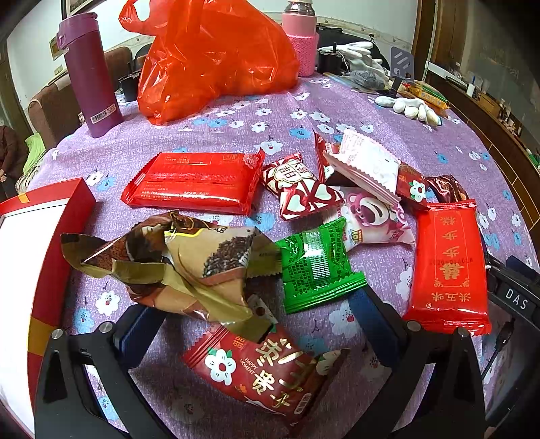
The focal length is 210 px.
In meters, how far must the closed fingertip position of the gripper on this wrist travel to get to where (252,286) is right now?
0.017

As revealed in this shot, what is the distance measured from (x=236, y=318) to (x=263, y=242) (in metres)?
0.041

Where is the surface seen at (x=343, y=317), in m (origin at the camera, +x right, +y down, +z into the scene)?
(0.047, 0.054, 0.101)

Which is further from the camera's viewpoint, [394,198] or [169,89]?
[169,89]

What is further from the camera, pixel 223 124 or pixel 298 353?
pixel 223 124

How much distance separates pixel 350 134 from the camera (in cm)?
13.2

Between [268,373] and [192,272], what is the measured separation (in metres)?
0.054

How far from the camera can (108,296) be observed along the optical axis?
0.105m

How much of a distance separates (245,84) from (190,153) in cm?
16.4

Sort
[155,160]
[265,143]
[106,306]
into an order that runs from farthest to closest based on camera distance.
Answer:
[265,143]
[155,160]
[106,306]

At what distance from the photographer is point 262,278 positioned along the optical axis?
0.116m

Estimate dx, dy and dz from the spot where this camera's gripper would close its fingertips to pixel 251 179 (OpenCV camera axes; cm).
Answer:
(-0.6, -6.4, 1.4)

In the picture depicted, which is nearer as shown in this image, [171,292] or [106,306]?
[171,292]

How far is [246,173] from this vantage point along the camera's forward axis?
14.6 centimetres

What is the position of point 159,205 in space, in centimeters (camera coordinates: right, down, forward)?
(-7.6, -1.2, 14.4)

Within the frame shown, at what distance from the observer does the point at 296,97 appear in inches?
9.99

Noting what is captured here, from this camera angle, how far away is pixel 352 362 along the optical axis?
0.279 ft

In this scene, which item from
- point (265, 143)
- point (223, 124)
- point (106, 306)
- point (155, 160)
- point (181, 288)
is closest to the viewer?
point (181, 288)

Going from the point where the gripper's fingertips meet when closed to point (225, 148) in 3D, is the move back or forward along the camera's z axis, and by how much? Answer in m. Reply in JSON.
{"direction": "forward", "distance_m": 0.057}

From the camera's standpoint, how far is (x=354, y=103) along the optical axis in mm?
252

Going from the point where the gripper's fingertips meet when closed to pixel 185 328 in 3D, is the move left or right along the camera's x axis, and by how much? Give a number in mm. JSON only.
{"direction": "left", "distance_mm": 40}

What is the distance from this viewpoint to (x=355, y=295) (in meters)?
0.099

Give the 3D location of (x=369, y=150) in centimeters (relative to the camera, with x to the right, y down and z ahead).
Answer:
(7.3, -4.7, 11.9)

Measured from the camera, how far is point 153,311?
85 mm

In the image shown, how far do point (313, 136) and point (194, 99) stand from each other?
0.160 meters

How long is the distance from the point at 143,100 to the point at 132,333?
271 millimetres

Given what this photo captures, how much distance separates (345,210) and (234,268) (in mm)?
81
